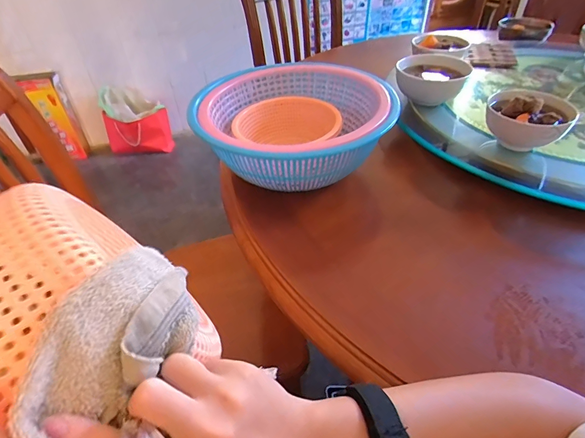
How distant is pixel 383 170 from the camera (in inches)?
26.95

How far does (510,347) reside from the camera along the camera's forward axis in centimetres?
36.3

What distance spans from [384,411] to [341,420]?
0.029m

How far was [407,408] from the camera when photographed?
278 mm

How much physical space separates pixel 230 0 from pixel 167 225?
1206mm

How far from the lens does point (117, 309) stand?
192 millimetres

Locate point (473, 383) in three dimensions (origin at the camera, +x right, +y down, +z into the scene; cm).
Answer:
(14.3, 13.0, 28.6)

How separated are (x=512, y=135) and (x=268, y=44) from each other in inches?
37.76

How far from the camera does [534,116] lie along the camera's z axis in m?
0.504

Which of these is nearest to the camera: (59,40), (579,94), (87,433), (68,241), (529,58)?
(87,433)

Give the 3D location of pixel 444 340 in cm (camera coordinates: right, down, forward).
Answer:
(15.6, 12.5, 37.3)

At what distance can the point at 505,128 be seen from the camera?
51.5cm

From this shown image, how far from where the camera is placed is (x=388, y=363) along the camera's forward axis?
0.356m

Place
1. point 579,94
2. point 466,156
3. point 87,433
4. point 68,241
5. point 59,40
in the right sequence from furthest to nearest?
point 59,40
point 579,94
point 466,156
point 68,241
point 87,433

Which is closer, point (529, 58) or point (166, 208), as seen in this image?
point (529, 58)

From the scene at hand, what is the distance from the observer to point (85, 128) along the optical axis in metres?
2.109

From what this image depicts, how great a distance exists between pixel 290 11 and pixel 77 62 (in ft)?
4.378

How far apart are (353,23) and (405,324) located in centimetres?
220.5

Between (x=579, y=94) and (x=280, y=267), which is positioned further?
(x=579, y=94)

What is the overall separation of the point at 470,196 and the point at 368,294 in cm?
27.7

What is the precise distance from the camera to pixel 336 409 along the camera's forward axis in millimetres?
234

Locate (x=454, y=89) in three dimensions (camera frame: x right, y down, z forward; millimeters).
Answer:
(280, -224, 627)
